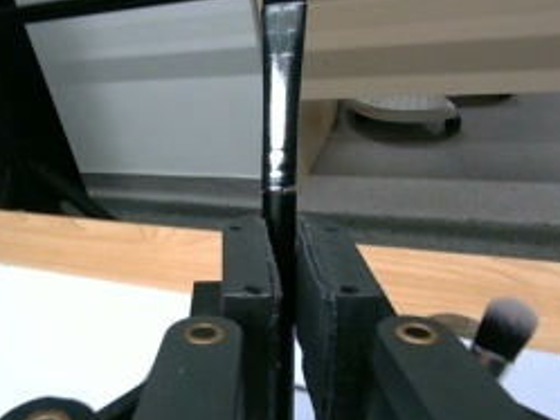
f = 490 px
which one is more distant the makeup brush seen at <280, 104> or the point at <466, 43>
the point at <466, 43>
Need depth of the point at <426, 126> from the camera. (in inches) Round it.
73 inches
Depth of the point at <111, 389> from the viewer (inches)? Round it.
11 inches
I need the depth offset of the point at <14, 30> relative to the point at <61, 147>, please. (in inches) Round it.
-8 inches
